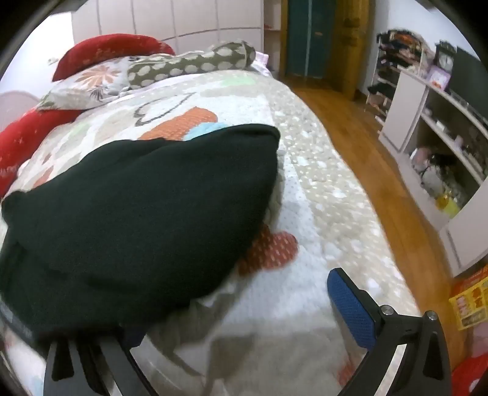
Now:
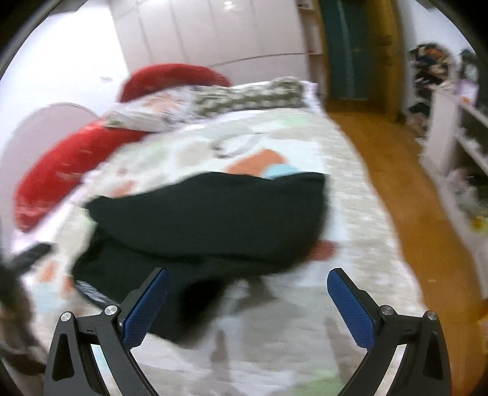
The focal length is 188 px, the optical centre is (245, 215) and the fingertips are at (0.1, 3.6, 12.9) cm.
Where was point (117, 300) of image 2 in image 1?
[26, 320]
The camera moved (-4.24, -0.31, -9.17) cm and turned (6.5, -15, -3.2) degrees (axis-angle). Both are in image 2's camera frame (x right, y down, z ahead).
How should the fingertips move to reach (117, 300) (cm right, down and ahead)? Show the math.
Same point in image 1: (26, 320)
Lens distortion: too large to triangulate
Depth ≈ 20.5 cm
Right of the camera ≈ -18.6 cm
Down from the camera ≈ 12.4 cm
From the fingertips = (right, down, depth) - fingertips = (-18.6, 12.4, 20.5) - (0.1, 3.6, 12.9) = (-18.7, 8.8, 7.6) cm
Between the fingers? no
